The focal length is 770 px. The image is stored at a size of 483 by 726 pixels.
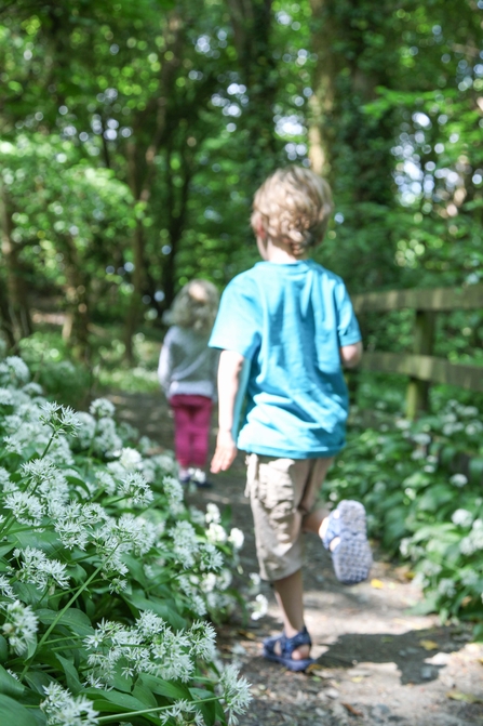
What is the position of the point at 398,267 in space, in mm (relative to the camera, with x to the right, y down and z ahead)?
(1564, -949, 7637)

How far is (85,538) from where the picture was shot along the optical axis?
59.5 inches

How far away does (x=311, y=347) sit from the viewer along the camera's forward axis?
285cm

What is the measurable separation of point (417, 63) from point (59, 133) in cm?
576

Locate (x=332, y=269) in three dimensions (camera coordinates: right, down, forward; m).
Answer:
(0.86, -0.88, 7.26)

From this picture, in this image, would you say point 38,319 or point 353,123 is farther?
point 38,319

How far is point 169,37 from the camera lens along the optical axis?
1484 cm

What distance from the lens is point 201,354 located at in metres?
5.48

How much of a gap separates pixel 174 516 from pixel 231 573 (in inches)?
34.4

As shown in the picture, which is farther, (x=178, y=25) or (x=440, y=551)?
(x=178, y=25)

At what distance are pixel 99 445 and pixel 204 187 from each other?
21.5m

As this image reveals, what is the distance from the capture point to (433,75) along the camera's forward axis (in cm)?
1184

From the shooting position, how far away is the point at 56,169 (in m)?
8.98

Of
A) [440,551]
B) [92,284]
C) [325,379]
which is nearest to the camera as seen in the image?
[325,379]

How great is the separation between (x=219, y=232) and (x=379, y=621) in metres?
20.1

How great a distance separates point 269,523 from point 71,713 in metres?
1.71

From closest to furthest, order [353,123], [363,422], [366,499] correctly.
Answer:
[366,499] < [363,422] < [353,123]

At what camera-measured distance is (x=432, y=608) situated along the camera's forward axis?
3414mm

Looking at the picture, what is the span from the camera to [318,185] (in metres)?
2.87

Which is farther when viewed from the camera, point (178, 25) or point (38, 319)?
point (38, 319)

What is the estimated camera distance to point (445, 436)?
4762 mm

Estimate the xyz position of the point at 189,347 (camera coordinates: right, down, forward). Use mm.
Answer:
(-371, -108, 5477)

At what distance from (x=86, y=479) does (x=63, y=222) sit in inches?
300
